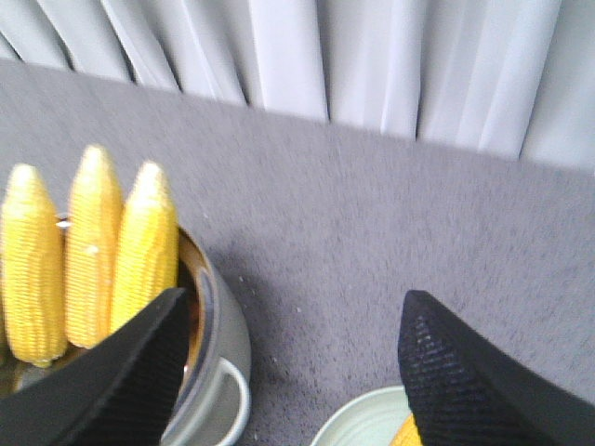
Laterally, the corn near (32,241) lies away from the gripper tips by 21 centimeters left.
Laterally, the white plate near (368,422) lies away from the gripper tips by 6 centimeters right.
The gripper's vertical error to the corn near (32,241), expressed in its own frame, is 9 centimeters down.
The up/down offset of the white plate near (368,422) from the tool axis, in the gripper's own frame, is 25 centimeters down.
